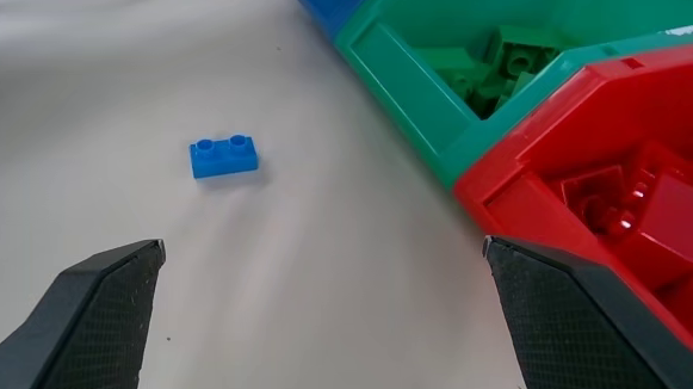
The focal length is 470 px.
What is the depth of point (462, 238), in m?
0.217
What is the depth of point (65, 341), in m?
0.062
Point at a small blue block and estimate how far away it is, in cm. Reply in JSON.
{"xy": [233, 155], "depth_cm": 22.9}
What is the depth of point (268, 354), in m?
0.182
